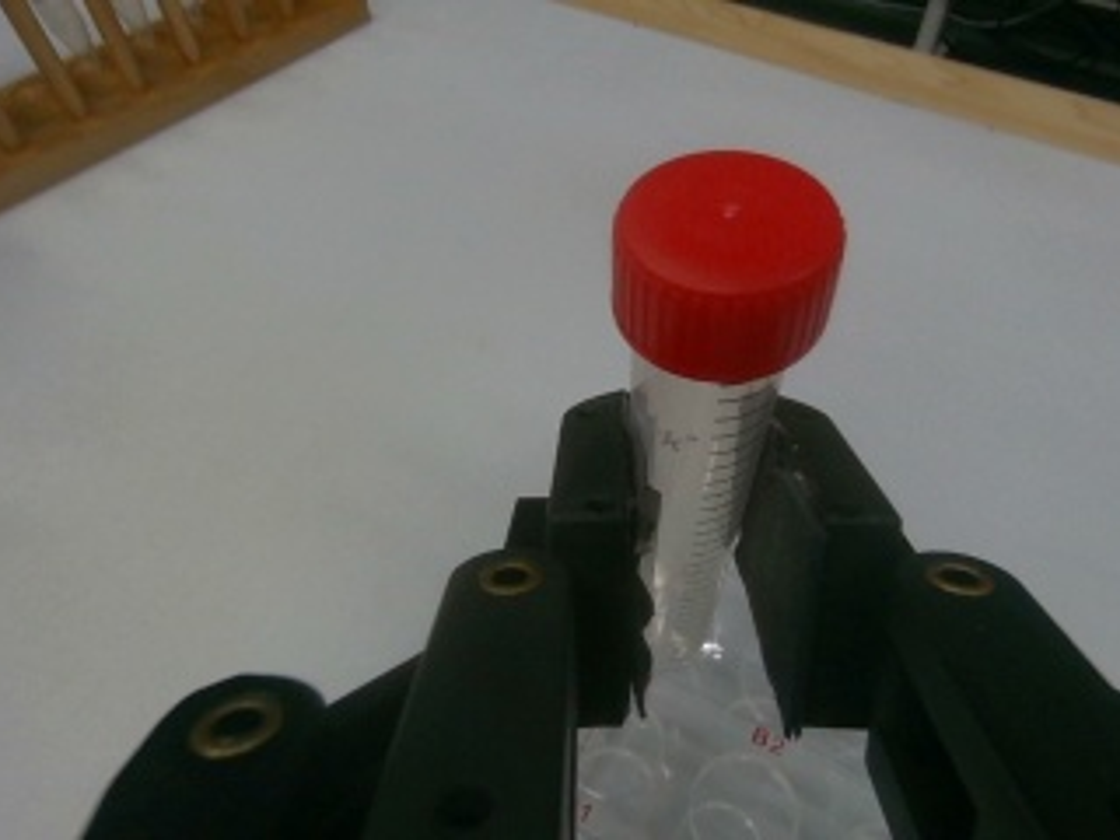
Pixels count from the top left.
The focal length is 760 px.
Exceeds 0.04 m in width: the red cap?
no

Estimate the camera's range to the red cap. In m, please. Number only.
0.054

